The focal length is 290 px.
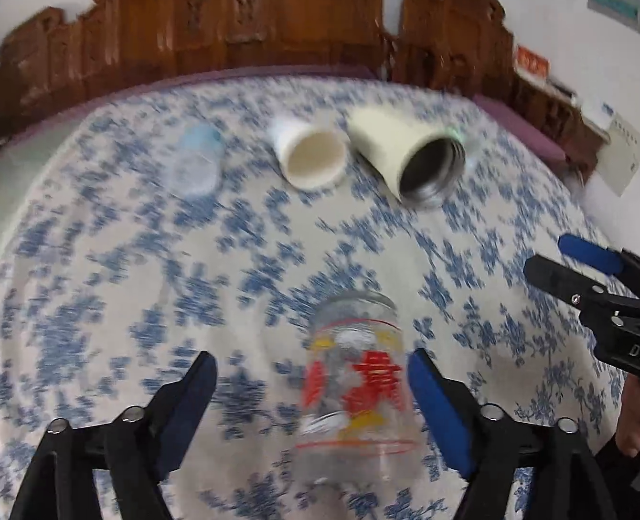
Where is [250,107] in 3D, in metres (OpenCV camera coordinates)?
(-0.120, -0.270, 0.455)

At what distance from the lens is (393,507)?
0.128m

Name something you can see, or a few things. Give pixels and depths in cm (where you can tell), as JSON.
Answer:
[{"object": "glass cup", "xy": [355, 382]}, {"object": "desk", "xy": [99, 286], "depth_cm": 20.6}]

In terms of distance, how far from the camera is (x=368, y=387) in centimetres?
12.4

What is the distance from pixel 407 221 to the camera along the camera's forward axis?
0.955 ft

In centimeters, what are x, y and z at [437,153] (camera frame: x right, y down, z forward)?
(13.4, -12.3, 30.1)

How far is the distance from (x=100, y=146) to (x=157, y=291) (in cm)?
35.6

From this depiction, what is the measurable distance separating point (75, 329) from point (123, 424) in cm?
18.9

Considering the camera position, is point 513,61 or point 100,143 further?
point 513,61

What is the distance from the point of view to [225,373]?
177 mm

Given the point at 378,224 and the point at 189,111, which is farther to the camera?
the point at 189,111

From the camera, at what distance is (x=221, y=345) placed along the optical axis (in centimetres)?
19.0

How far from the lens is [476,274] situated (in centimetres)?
25.5

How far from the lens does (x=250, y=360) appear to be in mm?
186

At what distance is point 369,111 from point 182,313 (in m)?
0.294

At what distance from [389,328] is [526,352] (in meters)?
0.163

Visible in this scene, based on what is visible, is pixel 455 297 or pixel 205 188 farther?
pixel 205 188

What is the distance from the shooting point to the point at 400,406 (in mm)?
122
